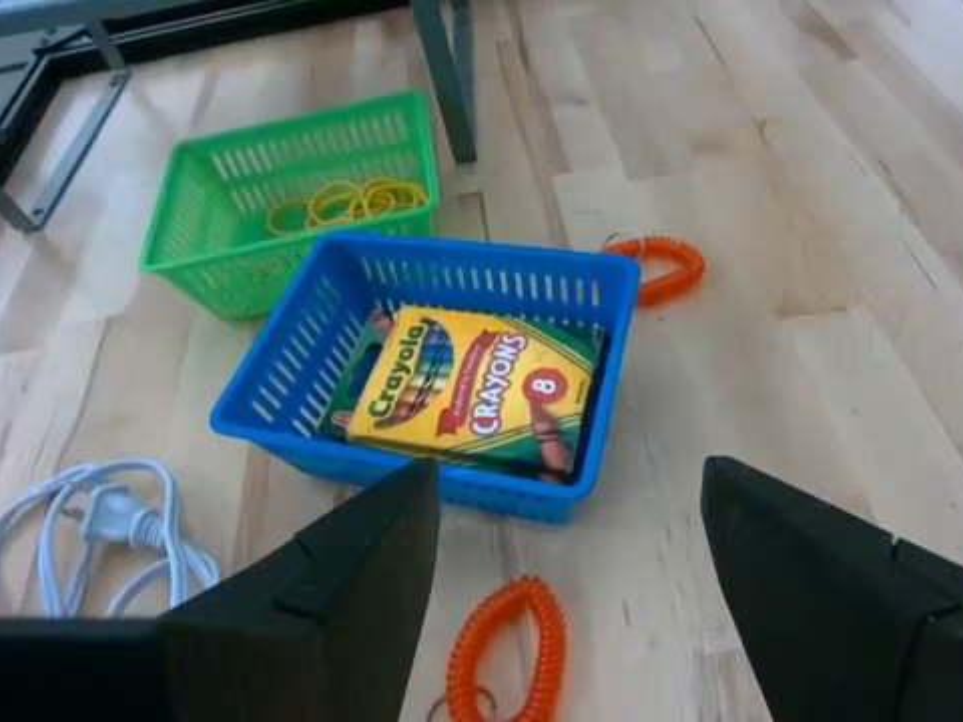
Of the right or left border of the picture, which does the green basket at (257, 167) sit away from?
Answer: right
A vertical line starts at the photo's centre and slides sideways. To reach a side edge without ever crossing the green basket at (257, 167), which way should it slide, right or left?
Answer: right
